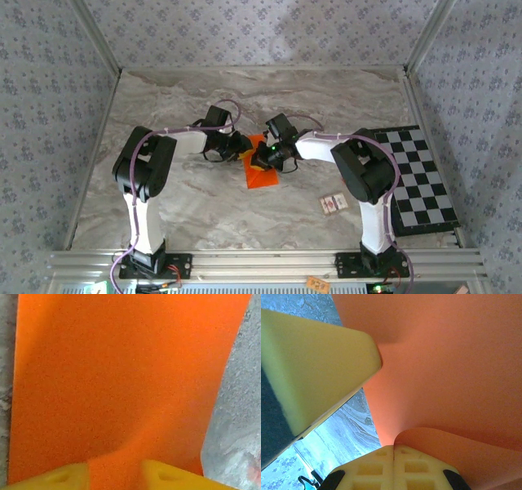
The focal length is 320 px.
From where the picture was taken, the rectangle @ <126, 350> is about 0.083 m away.
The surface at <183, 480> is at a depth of 0.078 m.
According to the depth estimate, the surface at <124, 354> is 0.083 m from the camera.
